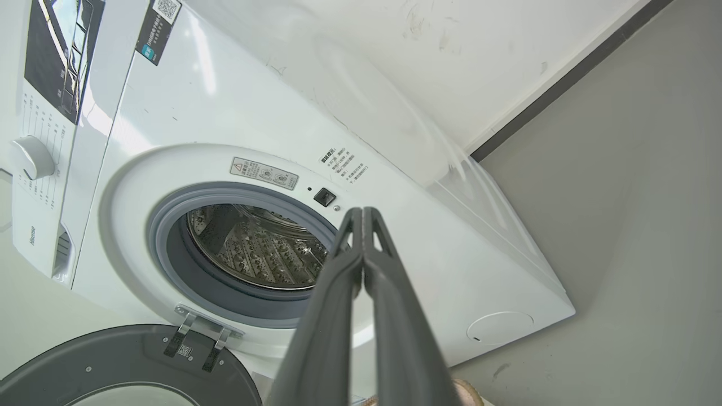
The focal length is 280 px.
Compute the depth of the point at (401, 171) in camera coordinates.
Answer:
32.0 centimeters
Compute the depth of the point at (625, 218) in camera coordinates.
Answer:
49.6 centimeters
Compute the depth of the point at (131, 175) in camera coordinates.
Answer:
35.5 centimeters
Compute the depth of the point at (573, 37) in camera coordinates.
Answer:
72.1 centimeters
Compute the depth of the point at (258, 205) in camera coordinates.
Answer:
37.5 centimeters
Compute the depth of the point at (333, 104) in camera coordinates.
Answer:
30.6 centimeters
